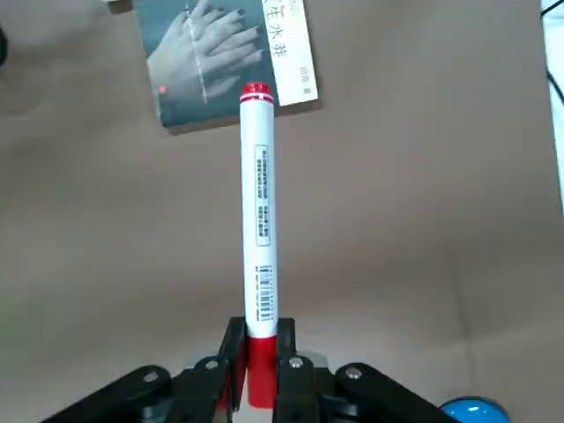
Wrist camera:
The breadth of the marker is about 0.6 inches.
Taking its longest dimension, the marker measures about 5.6 inches.
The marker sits 6.0 inches from the camera.
